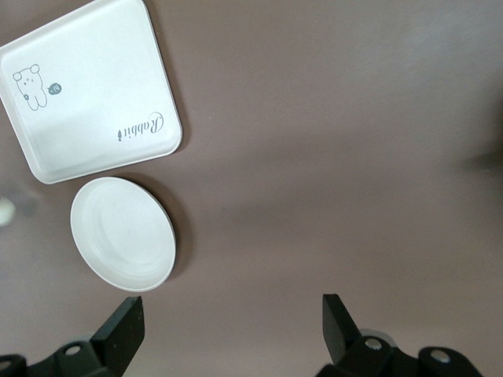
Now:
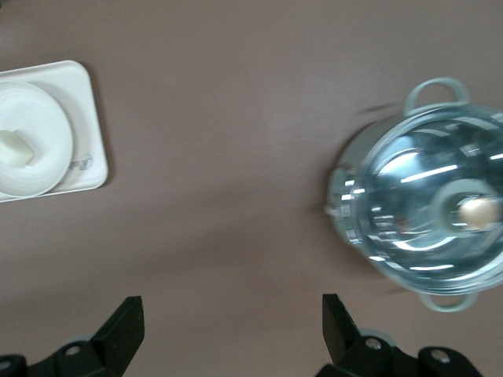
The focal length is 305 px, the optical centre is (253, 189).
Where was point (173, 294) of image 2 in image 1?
[273, 278]
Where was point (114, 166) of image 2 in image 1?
[188, 123]
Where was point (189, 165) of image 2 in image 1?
[285, 112]
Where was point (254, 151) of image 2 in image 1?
[381, 80]
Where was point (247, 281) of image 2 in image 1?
[371, 265]
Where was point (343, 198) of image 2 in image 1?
out of view
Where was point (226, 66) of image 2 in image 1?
out of view
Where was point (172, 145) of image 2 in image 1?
[260, 87]
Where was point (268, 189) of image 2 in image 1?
[403, 137]
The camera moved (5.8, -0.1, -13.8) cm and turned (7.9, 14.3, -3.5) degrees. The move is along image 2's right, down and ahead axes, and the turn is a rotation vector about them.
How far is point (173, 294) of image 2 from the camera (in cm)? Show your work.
In image 1: (273, 278)
Lens distortion: small
Corrected for the turn = (273, 278) rotated by (-7.9, -14.3, 3.5) degrees = (188, 327)
Disparity in y = 327 - 294 = 33 px
Pixels from centre = 327 - 189 = 138 px
Depth = (focal length × move down - pixels from centre × move ahead) / disparity = (305 × (-0.1) - 138 × (-13.8)) / 33 = (-30.5 - (-1904.4)) / 33 = 1873.9 / 33 = 56.8 cm
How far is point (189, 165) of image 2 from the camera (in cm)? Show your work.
In image 1: (285, 112)
Lens distortion: small
Corrected for the turn = (285, 112) rotated by (-7.9, -14.3, 3.5) degrees = (212, 155)
Disparity in x = 212 - 189 = 23 px
Pixels from centre = 212 - 253 = -41 px
Depth = (focal length × move right - pixels from centre × move ahead) / disparity = (305 × 5.8 - (-41) × (-13.8)) / 23 = (1769 - 565.8) / 23 = 1203.2 / 23 = 52.3 cm
